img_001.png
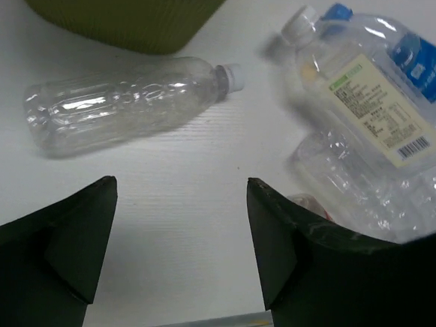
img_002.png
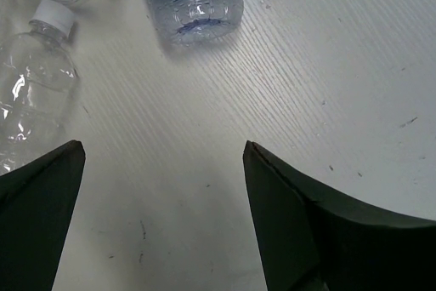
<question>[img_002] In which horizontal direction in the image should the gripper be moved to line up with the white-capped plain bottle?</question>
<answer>left</answer>
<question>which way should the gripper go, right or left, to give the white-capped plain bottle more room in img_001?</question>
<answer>right</answer>
